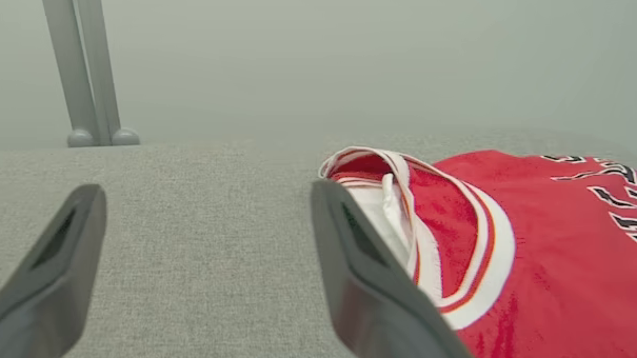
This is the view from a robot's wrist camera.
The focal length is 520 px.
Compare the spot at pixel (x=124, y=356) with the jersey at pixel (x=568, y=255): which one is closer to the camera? The spot at pixel (x=124, y=356).
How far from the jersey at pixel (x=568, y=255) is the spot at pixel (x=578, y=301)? ~1.2 inches.
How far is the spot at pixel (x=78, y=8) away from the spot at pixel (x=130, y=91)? ~5.2 inches.
